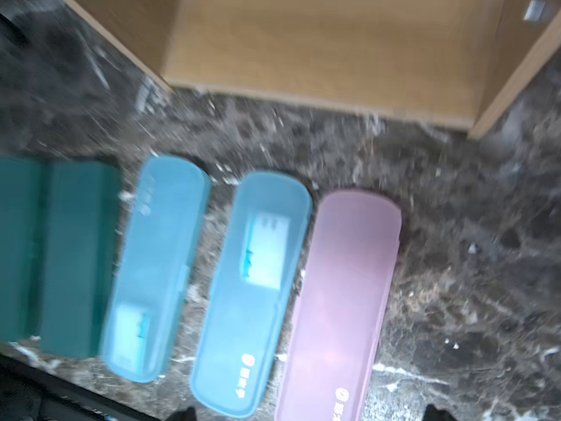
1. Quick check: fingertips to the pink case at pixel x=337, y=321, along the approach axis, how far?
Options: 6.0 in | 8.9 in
6.0 in
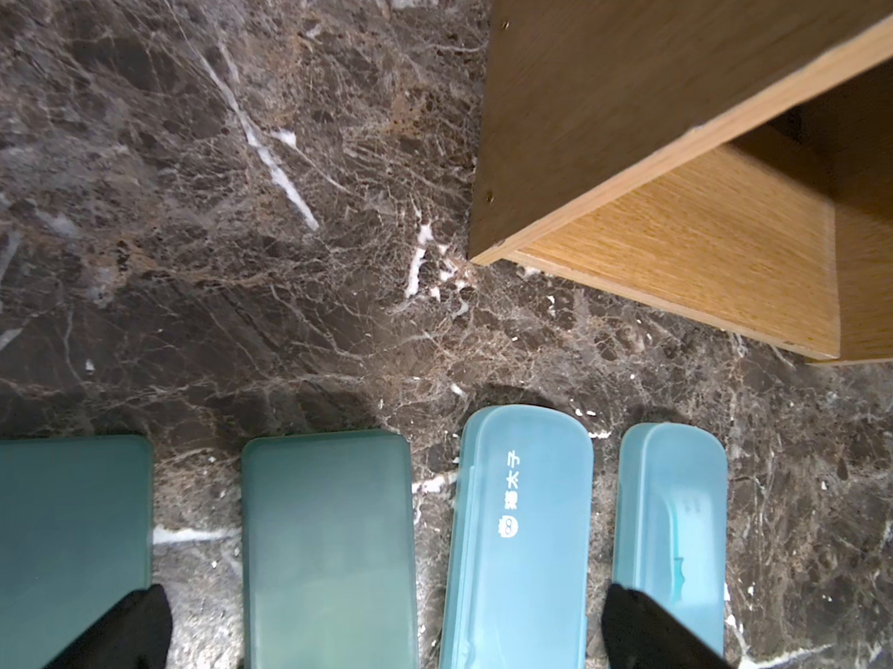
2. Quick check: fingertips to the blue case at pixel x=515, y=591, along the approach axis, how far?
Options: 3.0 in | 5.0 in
3.0 in
